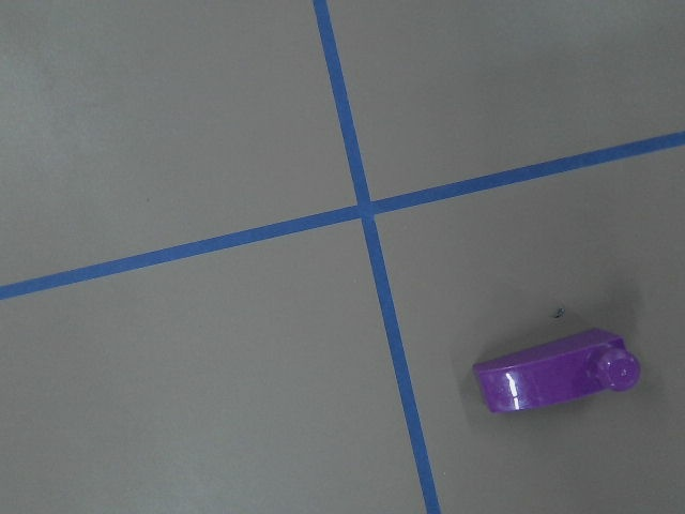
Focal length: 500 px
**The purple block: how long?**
Approximately 101 millimetres

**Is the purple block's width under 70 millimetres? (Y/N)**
Y

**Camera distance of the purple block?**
Approximately 338 millimetres

